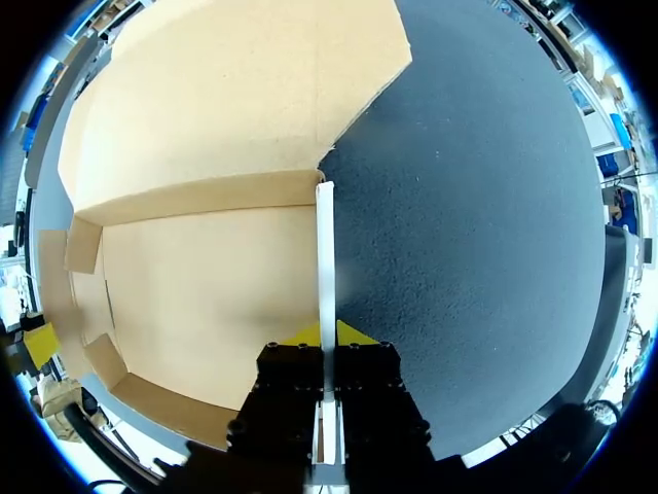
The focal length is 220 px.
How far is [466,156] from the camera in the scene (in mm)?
111

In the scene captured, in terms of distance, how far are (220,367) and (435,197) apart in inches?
6.43

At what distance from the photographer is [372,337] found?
0.114 metres

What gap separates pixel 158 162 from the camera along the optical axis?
0.351ft

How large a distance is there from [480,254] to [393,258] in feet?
0.200

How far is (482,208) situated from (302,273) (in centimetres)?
11.7

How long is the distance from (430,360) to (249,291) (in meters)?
0.118

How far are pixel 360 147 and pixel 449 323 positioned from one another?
117mm

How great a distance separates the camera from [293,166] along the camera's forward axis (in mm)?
110

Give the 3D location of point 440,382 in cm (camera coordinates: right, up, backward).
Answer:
(7.7, -9.5, -11.6)

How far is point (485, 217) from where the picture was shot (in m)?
0.112

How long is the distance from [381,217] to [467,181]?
0.063m

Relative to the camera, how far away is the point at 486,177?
111mm

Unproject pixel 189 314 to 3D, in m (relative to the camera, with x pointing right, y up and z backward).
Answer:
(-0.085, -0.040, -0.106)

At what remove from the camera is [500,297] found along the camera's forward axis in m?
0.114

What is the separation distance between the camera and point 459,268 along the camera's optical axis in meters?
0.113

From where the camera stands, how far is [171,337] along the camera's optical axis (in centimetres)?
10.5

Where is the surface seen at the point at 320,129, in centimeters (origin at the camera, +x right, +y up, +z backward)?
(-0.6, 6.6, -10.9)
